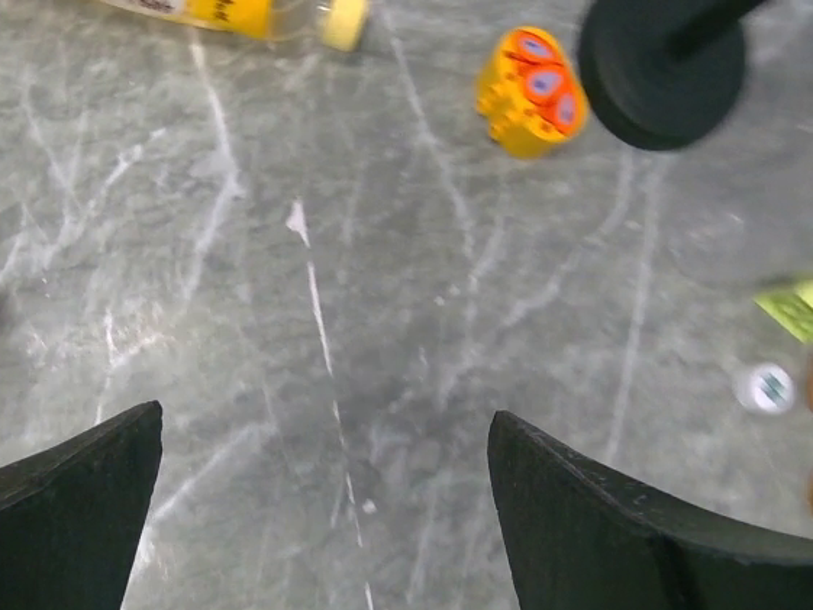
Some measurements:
Operator: Which side edge, right or left, would the white cap near column 765, row 390 leave the frame through if it took the shortest horizontal path out?
Robot: right
Operator: If this photo were printed on thin paper and viewed from the printed side, on which side would the white cap near column 765, row 390 be: right or left?
Robot: right
